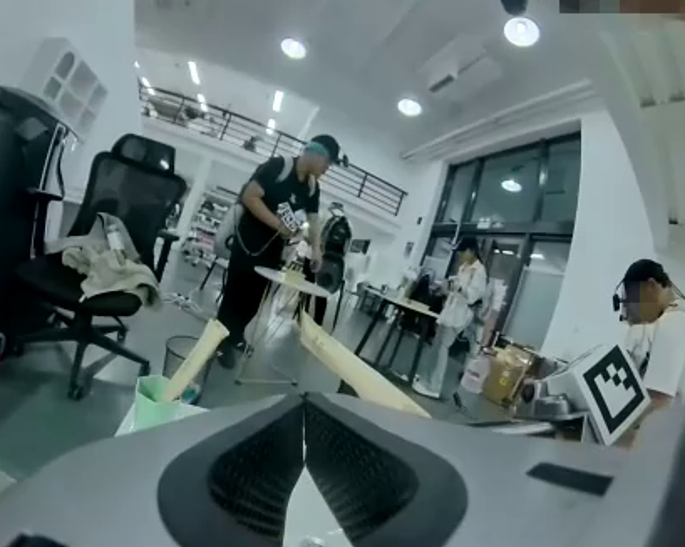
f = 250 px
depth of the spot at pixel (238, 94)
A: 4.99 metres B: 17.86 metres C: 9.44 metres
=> A: 4.99 metres
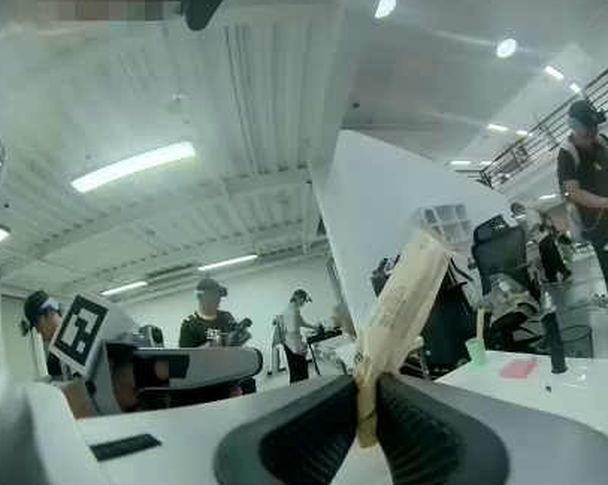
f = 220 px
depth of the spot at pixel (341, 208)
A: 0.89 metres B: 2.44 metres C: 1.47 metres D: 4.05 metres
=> B: 2.44 metres
